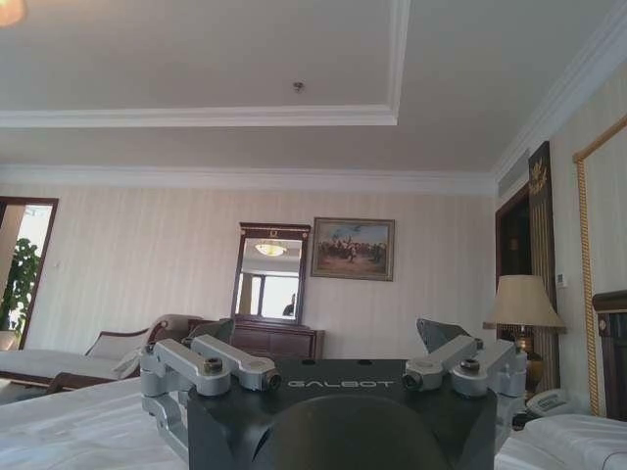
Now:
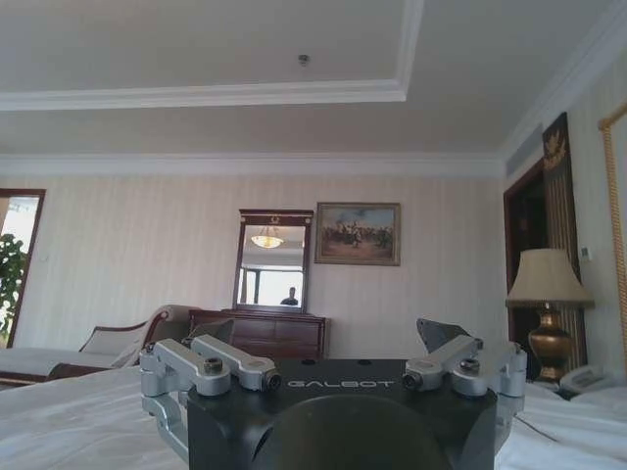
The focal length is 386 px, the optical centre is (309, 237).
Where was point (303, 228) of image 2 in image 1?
[300, 242]
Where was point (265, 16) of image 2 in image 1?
[261, 49]
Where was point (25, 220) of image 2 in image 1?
[40, 226]
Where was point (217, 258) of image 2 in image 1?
[218, 268]
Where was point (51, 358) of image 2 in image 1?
[59, 361]
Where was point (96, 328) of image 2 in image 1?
[102, 333]
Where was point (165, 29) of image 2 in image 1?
[168, 59]
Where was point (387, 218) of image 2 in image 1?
[381, 234]
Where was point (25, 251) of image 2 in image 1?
[39, 255]
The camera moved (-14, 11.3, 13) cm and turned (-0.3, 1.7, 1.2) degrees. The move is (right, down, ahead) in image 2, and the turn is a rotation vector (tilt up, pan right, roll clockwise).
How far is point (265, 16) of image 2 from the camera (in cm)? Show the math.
In image 1: (261, 49)
Lens distortion: small
With the camera's turn undone = (261, 49) rotated by (0.3, -1.7, -1.2) degrees = (245, 47)
Parallax in y = 47 - 16 = 31 px
Pixels from centre = 47 - 237 = -190 px
Depth = (focal length * move down - pixels from centre * move ahead) / parallax = (386 * 11.3 - (-190) * 13) / 31 = (4361.8 - (-2470)) / 31 = 6831.8 / 31 = 220.4 cm
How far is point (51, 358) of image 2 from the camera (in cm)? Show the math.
In image 1: (59, 361)
Lens distortion: small
With the camera's turn undone = (59, 361) rotated by (0.3, -1.7, -1.2) degrees = (46, 367)
Parallax in y = 367 - 358 = 9 px, too small to triangulate
Depth by eye ~ 313.0 cm
